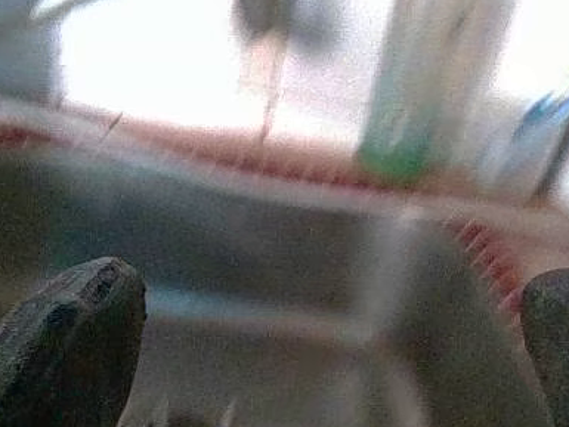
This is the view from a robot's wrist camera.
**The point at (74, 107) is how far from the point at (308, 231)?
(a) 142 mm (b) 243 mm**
b

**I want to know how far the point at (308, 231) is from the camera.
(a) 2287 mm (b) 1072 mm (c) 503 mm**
c

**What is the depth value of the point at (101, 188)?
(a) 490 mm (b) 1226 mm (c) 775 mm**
a

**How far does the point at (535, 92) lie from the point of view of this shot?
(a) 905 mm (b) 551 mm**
b

